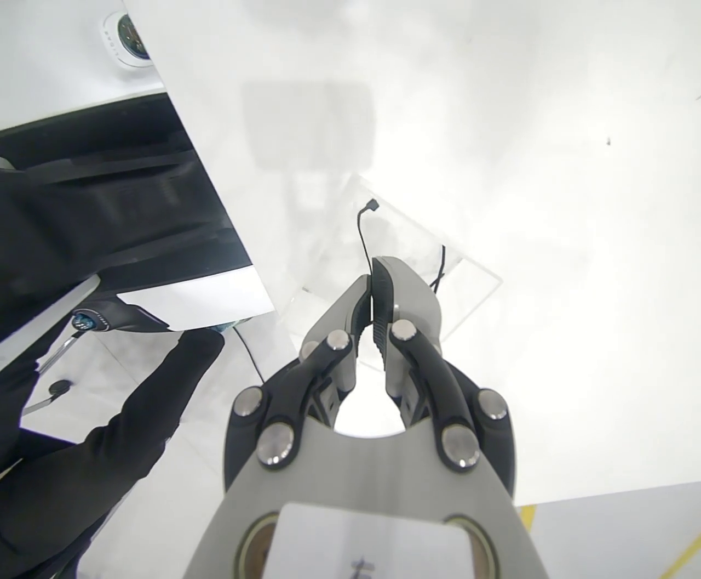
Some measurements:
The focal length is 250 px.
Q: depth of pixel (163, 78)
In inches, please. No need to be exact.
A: Approximately 5 inches.
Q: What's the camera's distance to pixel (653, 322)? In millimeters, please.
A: Close to 200 millimeters.
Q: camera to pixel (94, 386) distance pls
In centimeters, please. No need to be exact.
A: Maybe 109 centimeters.
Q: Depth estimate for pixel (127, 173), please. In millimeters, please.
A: That's 431 millimeters.
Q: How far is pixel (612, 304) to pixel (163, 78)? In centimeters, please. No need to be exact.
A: It comes to 33 centimeters.
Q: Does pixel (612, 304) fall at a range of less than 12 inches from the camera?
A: yes
